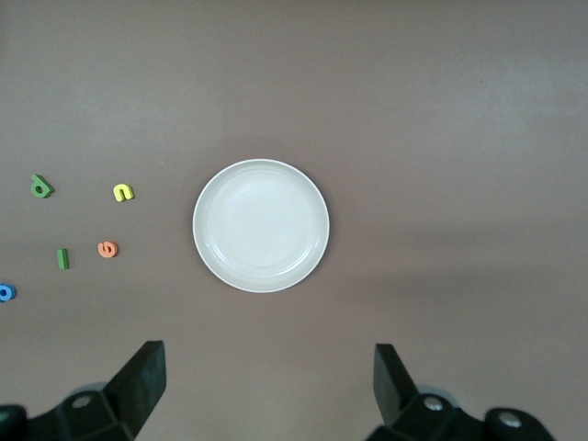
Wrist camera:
Question: What's the depth to the surface at (26, 363)?
Answer: 58.2 cm

Question: What's the depth to the surface at (31, 155)?
Answer: 52.1 cm

Question: What's the depth to the surface at (356, 122)?
Answer: 51.9 cm

Question: What's the depth to the surface at (524, 328)?
Answer: 57.8 cm

Question: What's the depth to the surface at (65, 120)?
Answer: 51.3 cm

